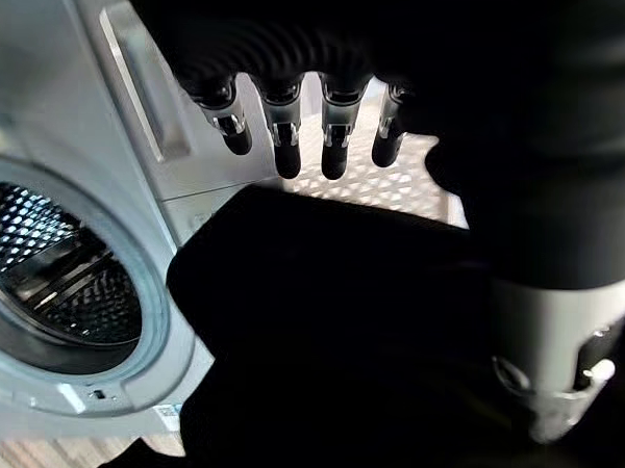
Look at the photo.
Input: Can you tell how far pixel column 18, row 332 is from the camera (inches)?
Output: 18.7 in
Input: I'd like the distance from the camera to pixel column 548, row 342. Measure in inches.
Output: 2.9 in
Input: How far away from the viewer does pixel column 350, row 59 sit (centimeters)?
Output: 8.5 cm
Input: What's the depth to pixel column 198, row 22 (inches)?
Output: 3.0 in
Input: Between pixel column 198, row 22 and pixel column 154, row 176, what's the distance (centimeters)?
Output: 29.4 cm
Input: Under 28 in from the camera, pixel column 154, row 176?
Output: yes
